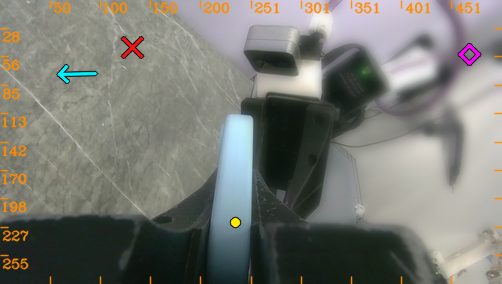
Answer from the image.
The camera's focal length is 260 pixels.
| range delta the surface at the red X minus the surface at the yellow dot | 16.2 inches |
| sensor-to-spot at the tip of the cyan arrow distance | 14.6 inches |
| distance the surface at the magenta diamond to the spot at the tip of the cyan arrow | 34.0 inches |
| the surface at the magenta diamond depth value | 24.5 inches |
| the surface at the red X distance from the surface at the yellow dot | 20.2 inches |
